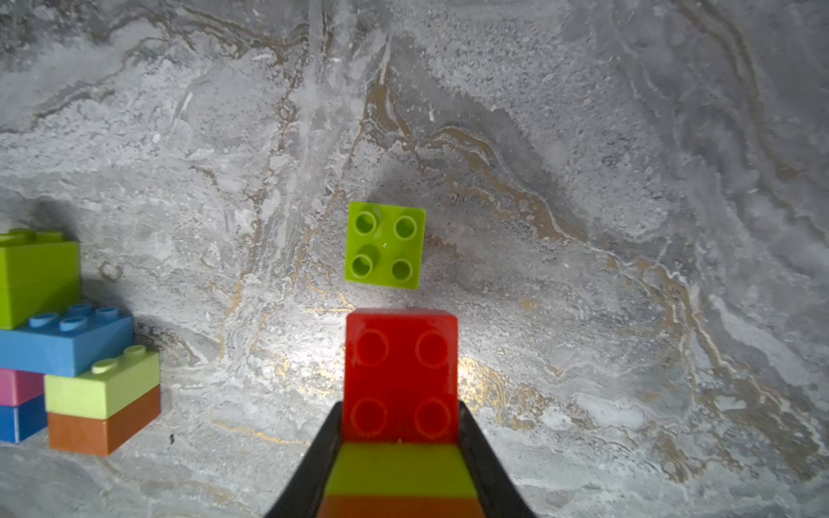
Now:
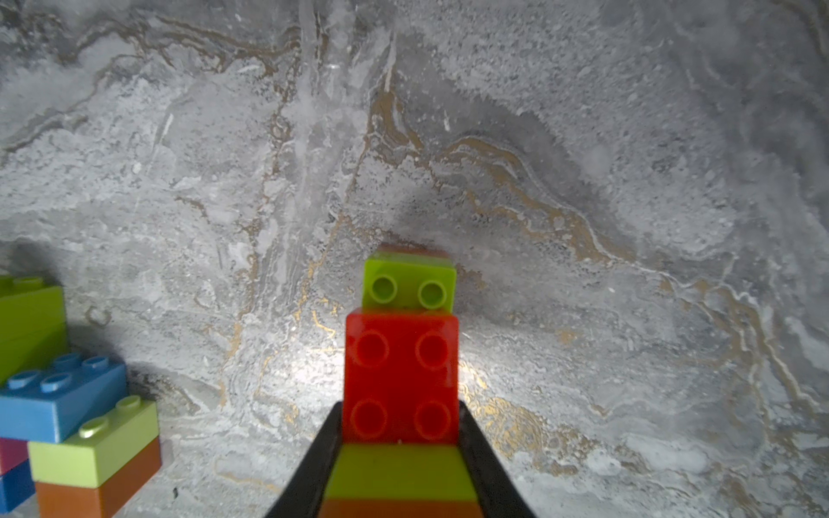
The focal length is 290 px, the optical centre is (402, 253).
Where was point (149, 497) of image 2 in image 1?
[147, 443]
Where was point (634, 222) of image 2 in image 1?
[586, 207]
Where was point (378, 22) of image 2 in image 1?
[376, 24]
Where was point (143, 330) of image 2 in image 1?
[152, 286]
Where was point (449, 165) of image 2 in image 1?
[432, 150]
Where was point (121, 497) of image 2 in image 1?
[123, 436]
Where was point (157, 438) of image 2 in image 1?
[158, 386]
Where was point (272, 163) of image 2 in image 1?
[278, 141]
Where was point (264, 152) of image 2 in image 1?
[272, 130]
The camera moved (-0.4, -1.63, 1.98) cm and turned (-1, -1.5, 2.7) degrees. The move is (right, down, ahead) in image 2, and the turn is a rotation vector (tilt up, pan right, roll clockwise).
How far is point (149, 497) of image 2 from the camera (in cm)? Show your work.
In image 1: (147, 443)
Lens distortion: small, but non-square pixels can throw off triangulation
Estimated depth ~ 16.4 cm
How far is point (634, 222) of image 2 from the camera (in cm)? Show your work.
In image 1: (586, 207)
Lens distortion: small
Without the rotation = (586, 207) rotated by (1, 1.5, -2.7) degrees = (595, 192)
Shift in x = 595 - 634 = -39 px
Pixels from centre = 595 - 402 = 193 px
Depth = (focal length * move right - pixels from centre * move ahead) / shift = (290 * (-0.4) - 193 * 1.98) / (-39) = (-116 - 382.14) / (-39) = -498.14 / (-39) = 12.8 cm
